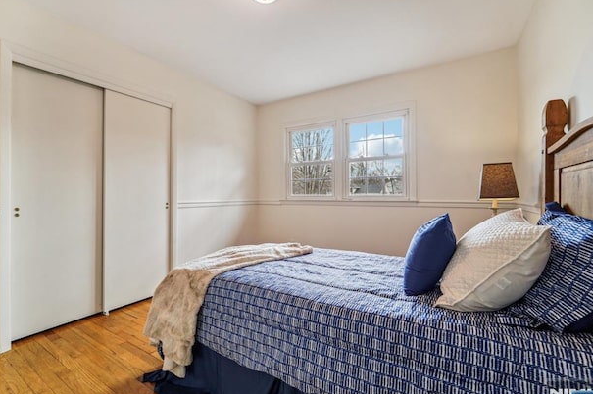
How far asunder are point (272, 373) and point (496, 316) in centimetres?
94

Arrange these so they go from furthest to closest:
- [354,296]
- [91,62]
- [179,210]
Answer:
[179,210] → [91,62] → [354,296]

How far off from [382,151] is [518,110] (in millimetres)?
1359

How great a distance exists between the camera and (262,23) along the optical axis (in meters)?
2.43

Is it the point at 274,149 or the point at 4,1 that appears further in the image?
the point at 274,149

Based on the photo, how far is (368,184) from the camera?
3.68 metres

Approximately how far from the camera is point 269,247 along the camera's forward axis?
7.41 ft

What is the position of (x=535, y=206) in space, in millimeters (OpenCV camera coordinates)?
(1799, 70, 2177)

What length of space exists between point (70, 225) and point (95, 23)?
1723 mm

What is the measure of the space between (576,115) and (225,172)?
11.3ft

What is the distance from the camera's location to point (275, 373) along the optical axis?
1297 mm

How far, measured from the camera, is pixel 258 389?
137 centimetres

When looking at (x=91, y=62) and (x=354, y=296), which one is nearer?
(x=354, y=296)

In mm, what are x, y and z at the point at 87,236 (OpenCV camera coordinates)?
(-1869, 355, 2568)

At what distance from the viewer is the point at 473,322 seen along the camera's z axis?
1.00m

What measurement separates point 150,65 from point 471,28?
309 centimetres

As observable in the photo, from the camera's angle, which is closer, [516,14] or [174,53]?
[516,14]

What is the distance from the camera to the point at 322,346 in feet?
3.92

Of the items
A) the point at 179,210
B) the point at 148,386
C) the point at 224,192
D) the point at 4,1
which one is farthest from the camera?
the point at 224,192

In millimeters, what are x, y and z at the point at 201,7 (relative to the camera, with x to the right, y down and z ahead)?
(-734, -1464, 2231)

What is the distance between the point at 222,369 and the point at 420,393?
986 millimetres

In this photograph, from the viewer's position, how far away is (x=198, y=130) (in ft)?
11.7

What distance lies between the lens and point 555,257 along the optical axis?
104 cm
